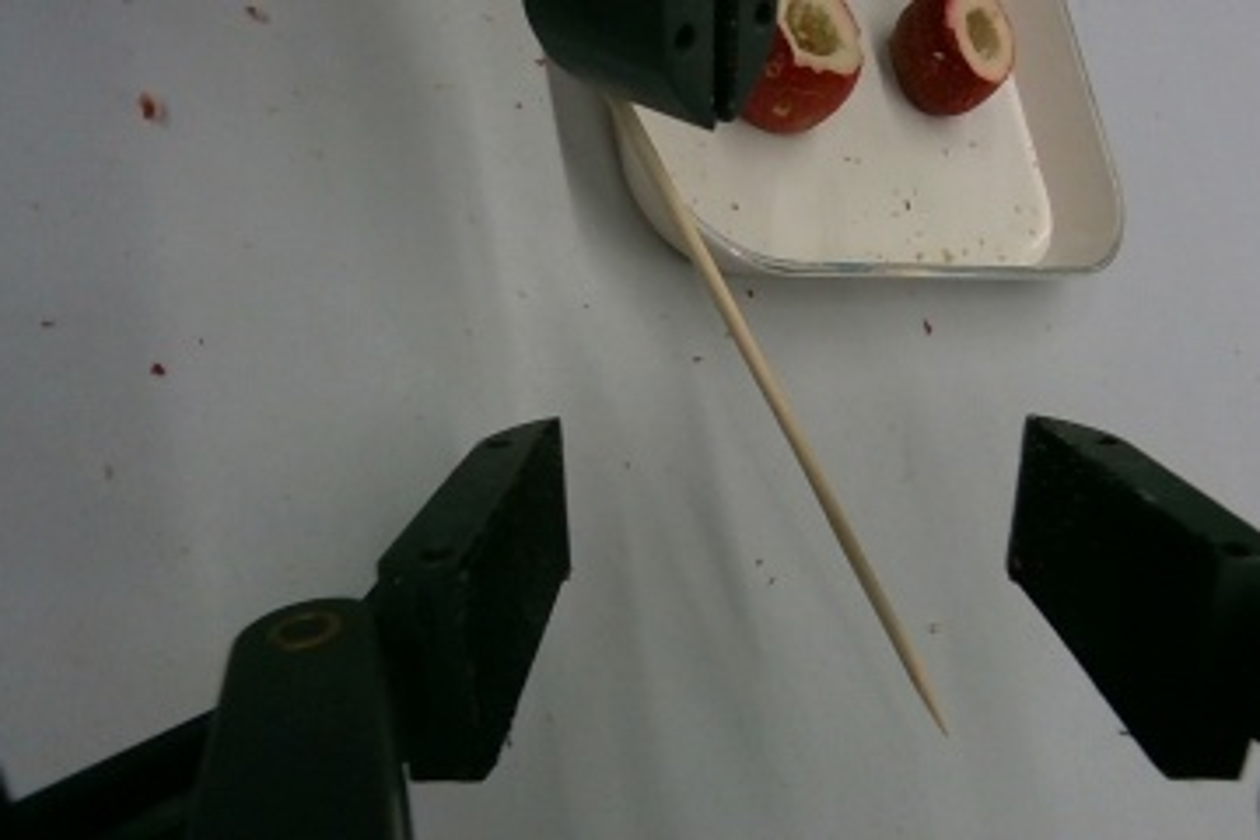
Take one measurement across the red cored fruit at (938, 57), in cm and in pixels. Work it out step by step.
Actual size ≈ 3.0 cm
Endpoints: (894, 57), (1013, 57)
Size in pixels = 1013 - 894 = 119 px
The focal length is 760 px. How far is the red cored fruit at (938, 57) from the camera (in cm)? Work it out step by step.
Distance from the camera = focal length × actual size / size in pixels = 760 × 3.0 / 119 = 19.2 cm
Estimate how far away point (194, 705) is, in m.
0.098
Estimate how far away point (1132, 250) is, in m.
0.242
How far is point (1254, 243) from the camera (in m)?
0.289
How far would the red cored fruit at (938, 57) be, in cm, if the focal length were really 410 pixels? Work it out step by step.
Distance from the camera = focal length × actual size / size in pixels = 410 × 3.0 / 119 = 10.3 cm
